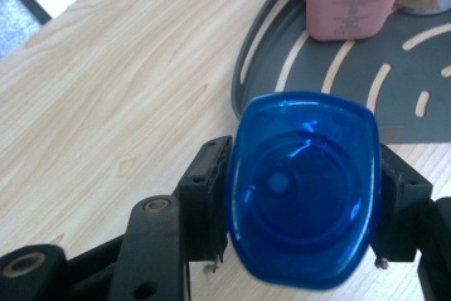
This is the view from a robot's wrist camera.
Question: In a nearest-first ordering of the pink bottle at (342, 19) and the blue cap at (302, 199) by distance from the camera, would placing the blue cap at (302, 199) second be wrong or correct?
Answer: wrong

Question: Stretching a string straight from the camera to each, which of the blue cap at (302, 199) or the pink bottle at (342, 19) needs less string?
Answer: the blue cap

